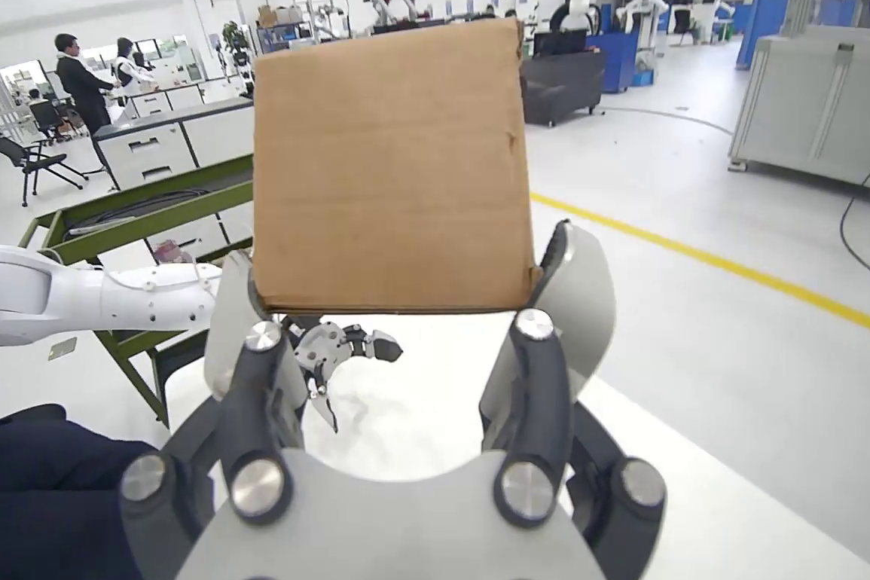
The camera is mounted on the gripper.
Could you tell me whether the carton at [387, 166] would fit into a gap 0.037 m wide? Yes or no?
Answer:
No
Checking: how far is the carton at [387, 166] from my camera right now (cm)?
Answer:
9.9 cm
